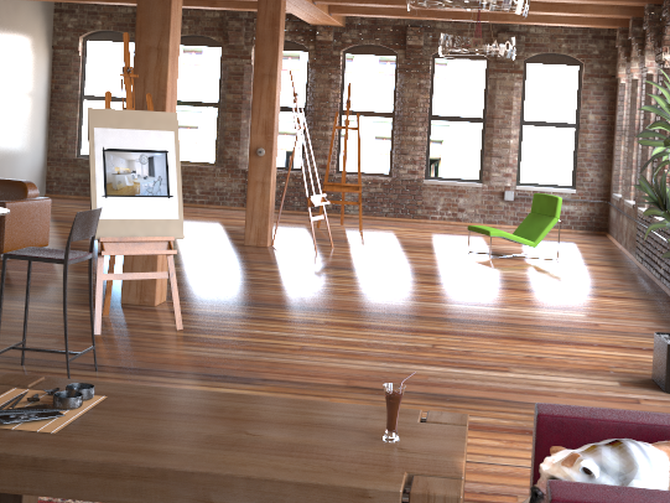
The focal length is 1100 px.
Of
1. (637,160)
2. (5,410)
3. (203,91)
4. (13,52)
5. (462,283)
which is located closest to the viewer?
(5,410)

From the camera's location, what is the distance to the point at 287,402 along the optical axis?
406cm

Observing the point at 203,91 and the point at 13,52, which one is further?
the point at 203,91

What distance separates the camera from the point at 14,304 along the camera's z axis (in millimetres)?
8710

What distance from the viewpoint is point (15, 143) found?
1732 centimetres

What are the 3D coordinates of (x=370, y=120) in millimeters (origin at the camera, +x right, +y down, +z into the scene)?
(589, -2143, 17893)

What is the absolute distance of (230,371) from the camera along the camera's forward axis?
6.88 metres

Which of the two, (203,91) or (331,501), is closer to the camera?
(331,501)

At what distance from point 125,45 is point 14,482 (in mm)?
5271

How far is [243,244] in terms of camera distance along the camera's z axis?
13399 mm

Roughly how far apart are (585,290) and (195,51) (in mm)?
9378

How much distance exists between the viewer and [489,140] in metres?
17.5

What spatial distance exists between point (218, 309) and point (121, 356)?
1.91 meters

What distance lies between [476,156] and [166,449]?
1471 cm

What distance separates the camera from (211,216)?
16.8 m

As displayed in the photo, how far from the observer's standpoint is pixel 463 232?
1649cm

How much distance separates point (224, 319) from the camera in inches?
337

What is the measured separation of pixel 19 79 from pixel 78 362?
447 inches

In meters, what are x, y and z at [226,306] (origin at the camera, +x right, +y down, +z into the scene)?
(-0.89, 0.44, 9.11)

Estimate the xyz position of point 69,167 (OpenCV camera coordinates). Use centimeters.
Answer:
(-446, -141, 1856)

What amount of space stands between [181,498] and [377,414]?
0.92 m

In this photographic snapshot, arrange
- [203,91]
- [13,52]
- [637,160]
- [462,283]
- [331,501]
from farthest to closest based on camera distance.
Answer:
[203,91], [13,52], [637,160], [462,283], [331,501]
